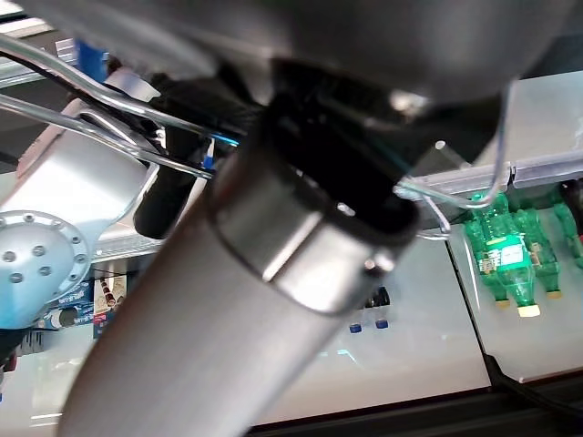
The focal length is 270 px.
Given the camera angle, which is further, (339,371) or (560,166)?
(339,371)

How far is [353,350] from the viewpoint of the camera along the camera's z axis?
0.683 meters

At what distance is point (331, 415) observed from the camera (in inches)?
25.14

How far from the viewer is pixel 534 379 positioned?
0.636 meters

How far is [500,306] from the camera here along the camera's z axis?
2.257ft

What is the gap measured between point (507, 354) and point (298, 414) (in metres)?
0.526

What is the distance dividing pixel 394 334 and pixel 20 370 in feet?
3.316

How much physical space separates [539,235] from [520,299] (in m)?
0.310

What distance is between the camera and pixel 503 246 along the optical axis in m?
0.482

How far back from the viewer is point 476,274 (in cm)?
71.3

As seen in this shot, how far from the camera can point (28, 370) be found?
72.7 centimetres

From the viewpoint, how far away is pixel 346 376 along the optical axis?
0.668 meters

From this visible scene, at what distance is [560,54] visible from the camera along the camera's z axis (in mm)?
751

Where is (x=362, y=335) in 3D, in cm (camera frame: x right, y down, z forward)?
(17.4, 26.5, 69.3)

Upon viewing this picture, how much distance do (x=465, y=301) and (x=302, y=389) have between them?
0.468 meters

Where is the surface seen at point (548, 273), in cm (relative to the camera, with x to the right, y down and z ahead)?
(61.7, 10.3, 65.3)

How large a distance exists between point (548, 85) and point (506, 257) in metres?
0.722

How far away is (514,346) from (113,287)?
0.994 metres

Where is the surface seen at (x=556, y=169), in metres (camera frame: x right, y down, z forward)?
(0.475, -0.111, 0.487)

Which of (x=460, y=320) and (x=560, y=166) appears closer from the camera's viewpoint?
(x=560, y=166)

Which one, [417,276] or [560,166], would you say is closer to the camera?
[560,166]
